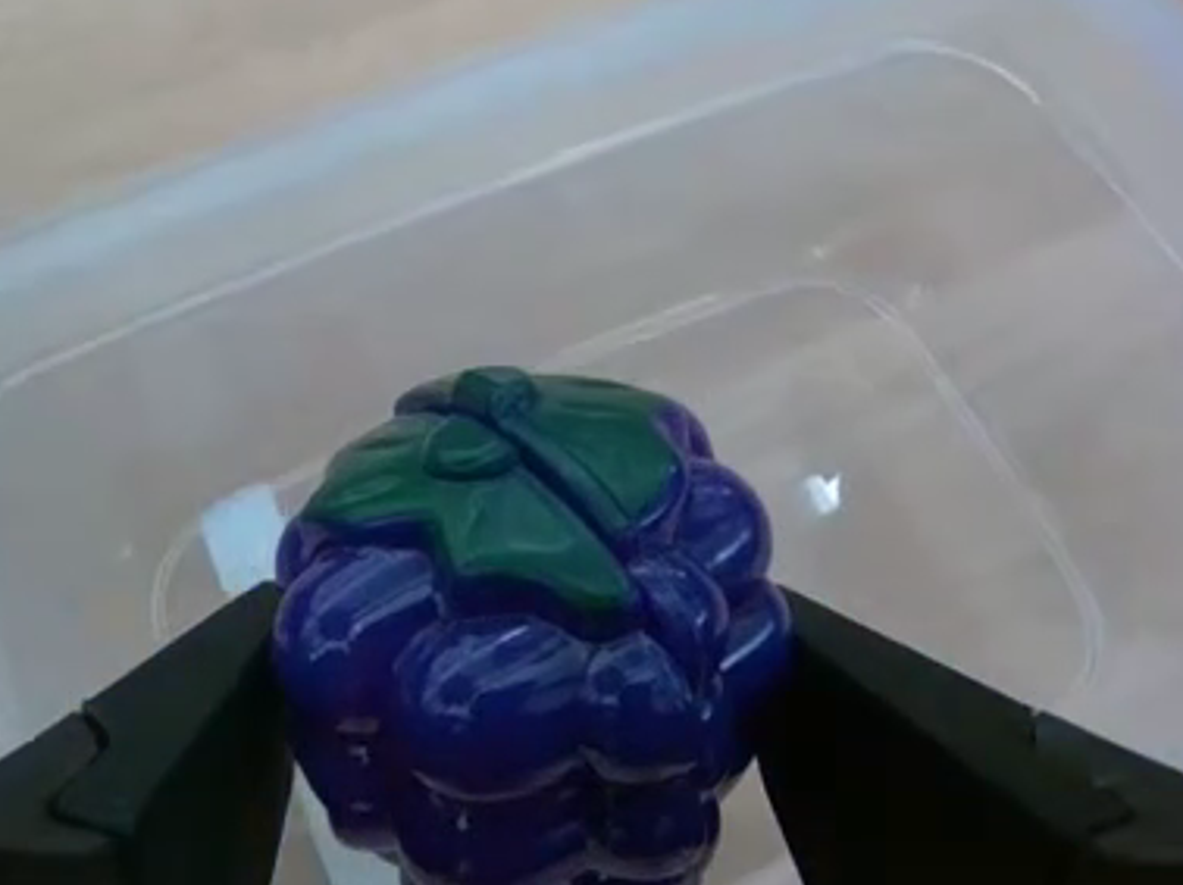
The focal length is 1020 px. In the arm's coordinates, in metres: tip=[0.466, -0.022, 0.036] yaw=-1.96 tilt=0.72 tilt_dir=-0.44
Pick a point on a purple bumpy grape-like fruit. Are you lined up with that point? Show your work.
Purple bumpy grape-like fruit: at (530, 658)
Where the gripper would land, going straight down: (536, 638)
Error right in the picture: about -0.005 m
Error up in the picture: about -0.009 m
Picture right, in the arm's axes = (cos(yaw), sin(yaw)) = (cos(-1.96), sin(-1.96)) = (-0.379, -0.925)
Picture up, in the arm's axes = (-sin(yaw), cos(yaw)) = (0.925, -0.379)
Move = error right * picture right + error up * picture up = -0.005 * (-0.379, -0.925) + (-0.009) * (0.925, -0.379) = (-0.006, 0.008) m
Goal = tip + move = (0.466, -0.022) + (-0.006, 0.008) = (0.460, -0.014) m
Distance to move = sqrt((-0.006)^2 + 0.008^2) = 0.010 m
Lined up (within 0.02 m)? 0.010 < 0.02, so yes
